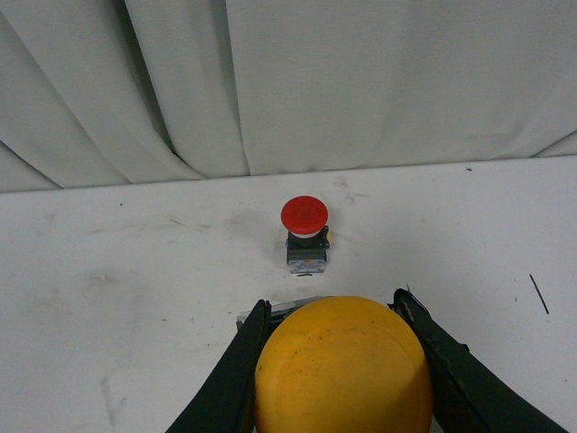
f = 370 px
Tell me the distance from the viewpoint to the spot at pixel [14, 400].
Answer:
298mm
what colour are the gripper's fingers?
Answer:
black
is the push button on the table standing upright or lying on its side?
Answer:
it's standing upright.
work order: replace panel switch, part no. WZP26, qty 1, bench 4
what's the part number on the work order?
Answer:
WZP26
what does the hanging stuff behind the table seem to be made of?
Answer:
it seems to be made of fabric.
ok so the spot at pixel [429, 335] and the spot at pixel [133, 372], which one is further away from the camera in this shot
Answer:
The spot at pixel [133, 372]
Give me the depth of the held button @ [305, 233].
Answer:
294mm
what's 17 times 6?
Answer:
102
For the spot at pixel [61, 278] and the yellow button @ [342, 371], which is farther from the camera?
Answer:
The spot at pixel [61, 278]
